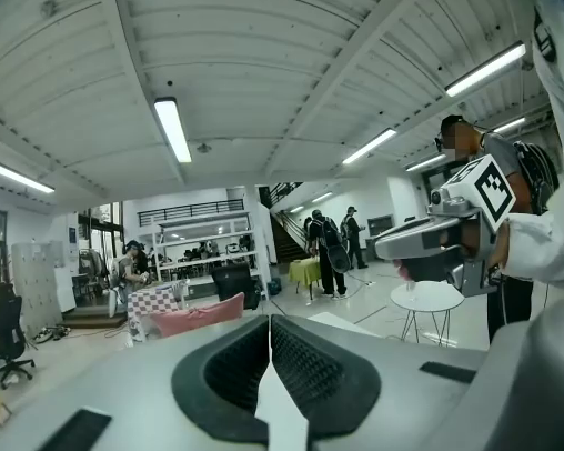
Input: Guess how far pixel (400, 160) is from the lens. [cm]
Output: 478.8 centimetres.
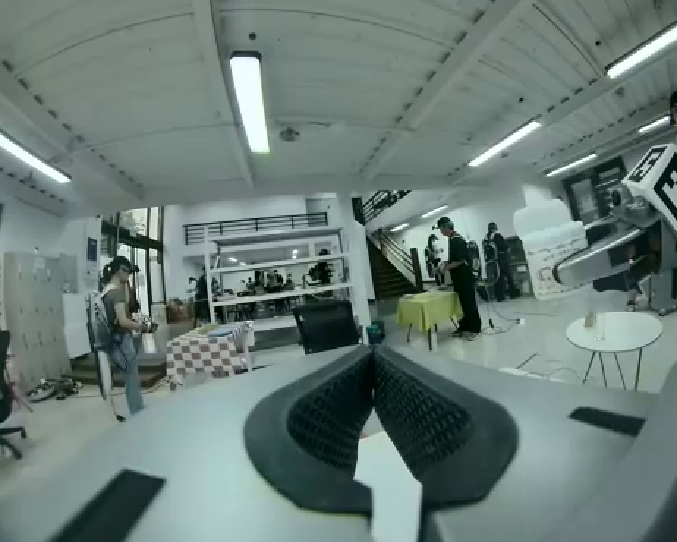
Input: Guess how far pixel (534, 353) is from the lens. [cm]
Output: 191.4 centimetres.
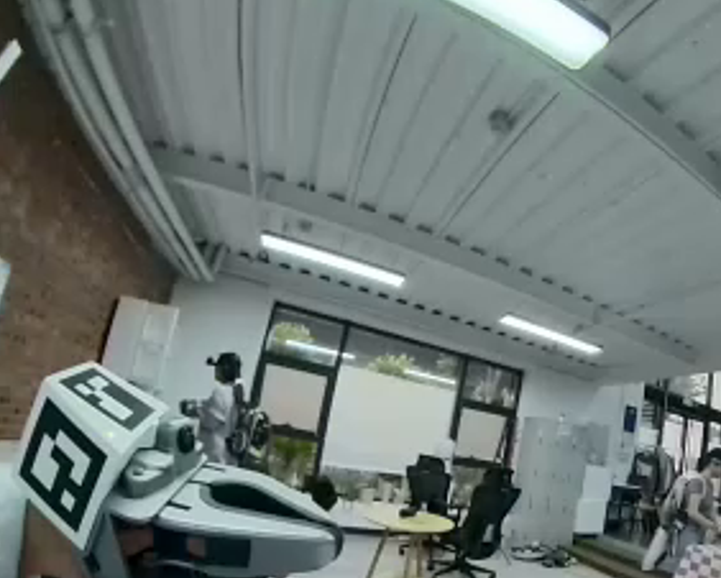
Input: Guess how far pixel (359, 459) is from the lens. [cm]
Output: 516.9 centimetres.
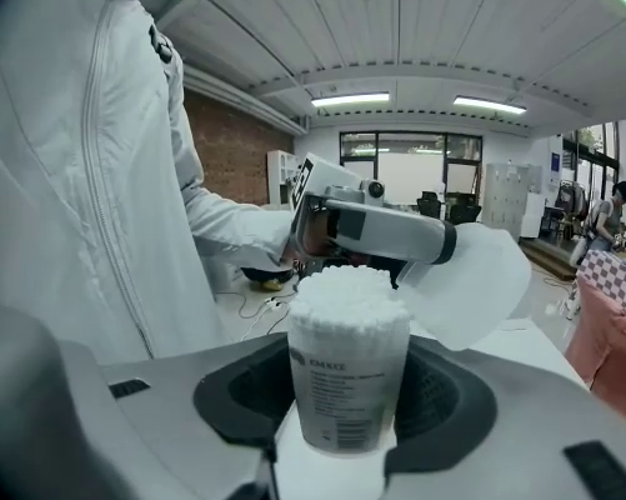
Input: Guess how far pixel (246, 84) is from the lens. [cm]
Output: 268.4 centimetres.
